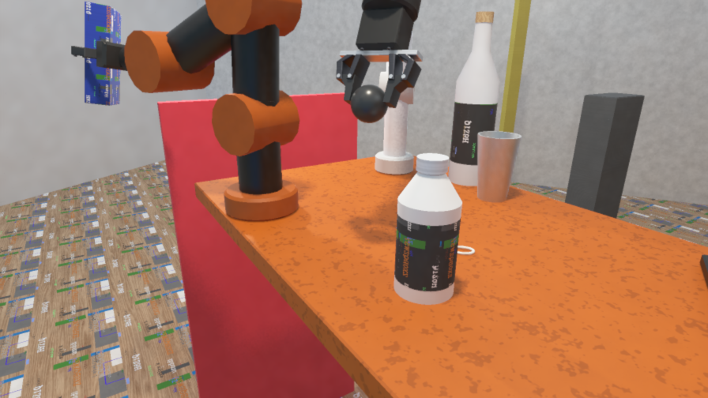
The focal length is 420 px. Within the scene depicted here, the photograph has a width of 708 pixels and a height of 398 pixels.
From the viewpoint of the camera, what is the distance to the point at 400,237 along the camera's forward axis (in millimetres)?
415

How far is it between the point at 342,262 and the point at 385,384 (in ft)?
0.643

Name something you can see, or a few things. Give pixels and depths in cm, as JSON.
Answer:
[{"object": "box", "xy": [96, 77], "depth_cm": 76.3}, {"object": "bottle", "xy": [474, 103], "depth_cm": 74.1}, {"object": "cup", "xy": [495, 164], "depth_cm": 67.7}]

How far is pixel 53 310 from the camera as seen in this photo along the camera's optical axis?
199.8cm

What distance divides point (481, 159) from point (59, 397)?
168.0cm

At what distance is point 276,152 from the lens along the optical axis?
62.0 centimetres

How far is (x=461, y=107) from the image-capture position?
75.6 cm

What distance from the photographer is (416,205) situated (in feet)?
1.283

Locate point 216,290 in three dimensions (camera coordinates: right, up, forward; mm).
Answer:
(-367, -244, 1132)

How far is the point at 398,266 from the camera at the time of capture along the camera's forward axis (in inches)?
16.75

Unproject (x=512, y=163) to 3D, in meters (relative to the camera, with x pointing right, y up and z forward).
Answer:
(0.255, 0.057, 0.682)

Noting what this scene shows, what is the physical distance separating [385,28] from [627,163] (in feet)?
5.714

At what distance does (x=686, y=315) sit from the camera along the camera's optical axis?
40.5cm

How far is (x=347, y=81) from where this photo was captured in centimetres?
48.6

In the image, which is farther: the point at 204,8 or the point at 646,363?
the point at 204,8

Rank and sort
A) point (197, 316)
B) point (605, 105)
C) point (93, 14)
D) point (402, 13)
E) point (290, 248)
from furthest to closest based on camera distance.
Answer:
point (605, 105) → point (197, 316) → point (93, 14) → point (290, 248) → point (402, 13)

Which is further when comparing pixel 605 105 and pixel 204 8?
pixel 605 105

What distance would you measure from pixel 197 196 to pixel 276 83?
0.317 metres
